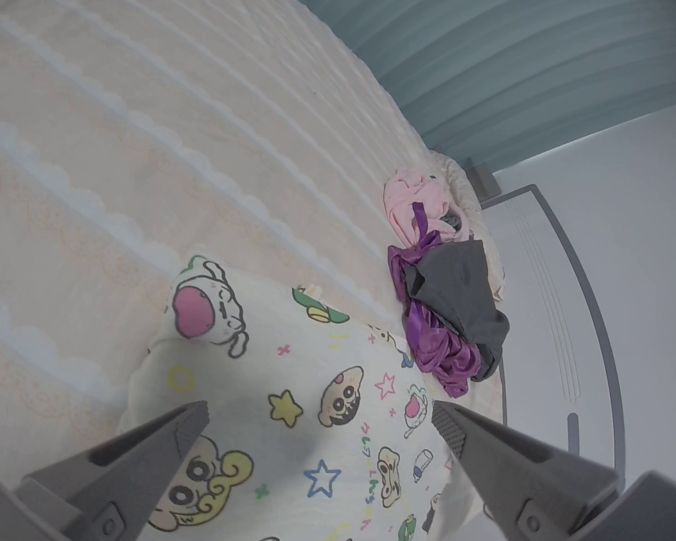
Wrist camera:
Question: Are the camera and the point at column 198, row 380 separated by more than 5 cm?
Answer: yes

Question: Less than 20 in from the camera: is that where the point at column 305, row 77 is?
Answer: yes

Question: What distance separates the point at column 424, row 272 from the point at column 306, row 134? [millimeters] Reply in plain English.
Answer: Measured point to point, the point at column 424, row 272 and the point at column 306, row 134 are 230 mm apart.

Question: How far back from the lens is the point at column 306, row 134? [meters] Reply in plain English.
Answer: The point at column 306, row 134 has a depth from the camera of 0.28 m.

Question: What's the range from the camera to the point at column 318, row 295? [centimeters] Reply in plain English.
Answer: From the lens, the point at column 318, row 295 is about 20 cm away.

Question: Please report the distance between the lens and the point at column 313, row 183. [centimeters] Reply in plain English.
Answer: Relative to the camera, the point at column 313, row 183 sits at a depth of 26 cm.

